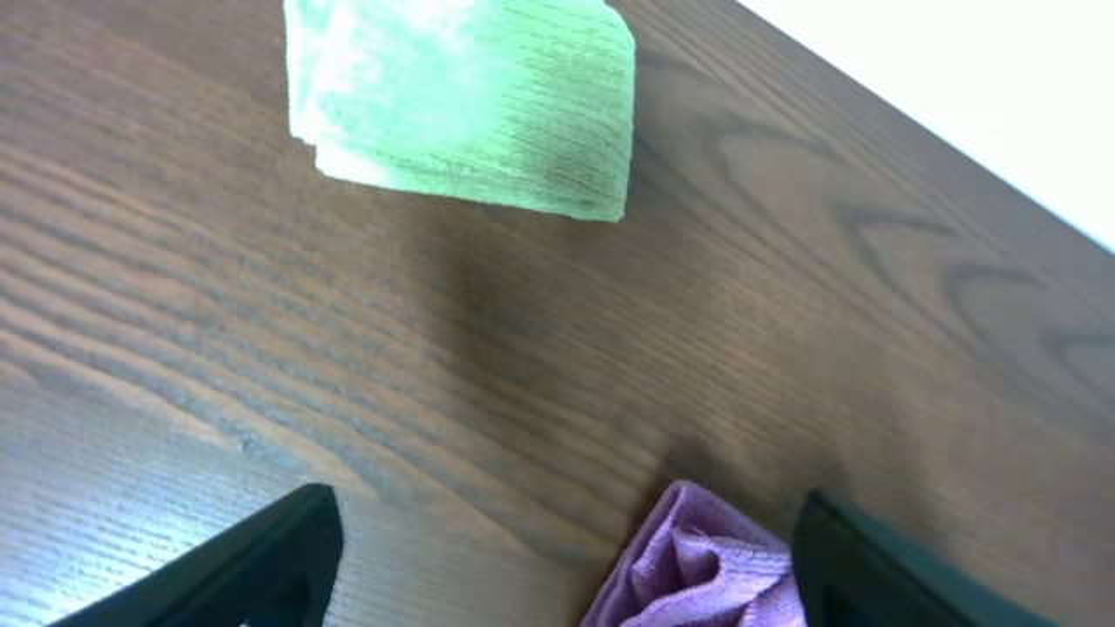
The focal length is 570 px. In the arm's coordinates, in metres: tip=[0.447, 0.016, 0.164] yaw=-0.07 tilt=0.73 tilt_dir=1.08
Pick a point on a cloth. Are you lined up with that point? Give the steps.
Cloth: pixel (462, 96)
Spot straight below the gripper: (426, 460)
Gap right in the picture: about 0.000 m
Gap up in the picture: about 0.154 m
Picture right, in the arm's axes = (cos(yaw), sin(yaw)) = (cos(-0.07), sin(-0.07)) = (0.998, -0.070)
Picture up, in the arm's axes = (-sin(yaw), cos(yaw)) = (0.070, 0.998)
Move = gap right * picture right + gap up * picture up = 0.000 * (0.998, -0.070) + 0.154 * (0.070, 0.998) = (0.011, 0.154) m
New position = tip + move = (0.447, 0.016) + (0.011, 0.154) = (0.458, 0.170) m
Length of the move = sqrt(0.011^2 + 0.154^2) = 0.154 m
Lined up (within 0.02 m)? 0.154 >= 0.02, so no
